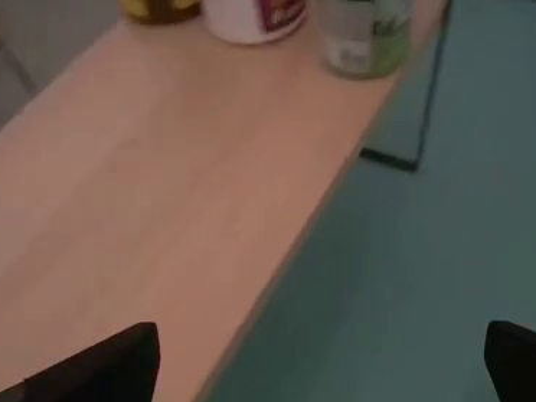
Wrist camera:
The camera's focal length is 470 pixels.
Quick one: depth of the green bottle near 366,23? I need it in metres.
Answer:
0.222
What left-right shift would put the TCP in line with the green bottle near 366,23? I need it in metres. Use signs: + is right.
Answer:
0.030
